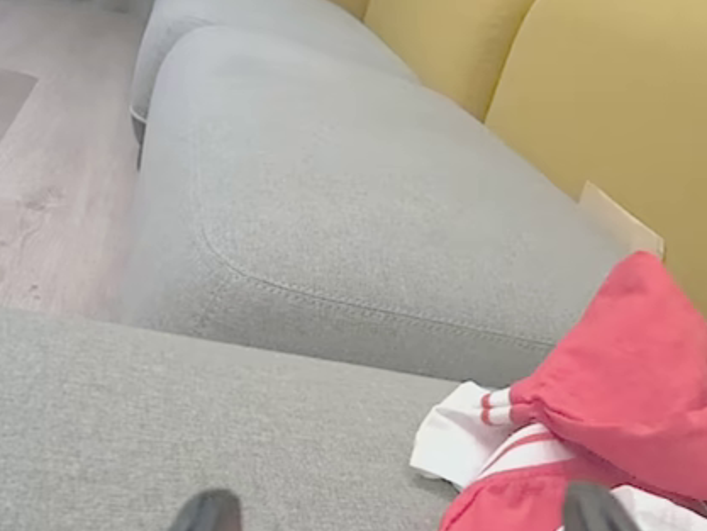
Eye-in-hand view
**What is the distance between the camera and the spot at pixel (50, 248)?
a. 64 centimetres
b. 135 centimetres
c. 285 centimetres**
b

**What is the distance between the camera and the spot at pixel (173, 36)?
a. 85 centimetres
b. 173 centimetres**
b

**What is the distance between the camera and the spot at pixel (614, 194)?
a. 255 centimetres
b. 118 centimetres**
b

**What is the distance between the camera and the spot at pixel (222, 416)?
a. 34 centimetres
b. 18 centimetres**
a

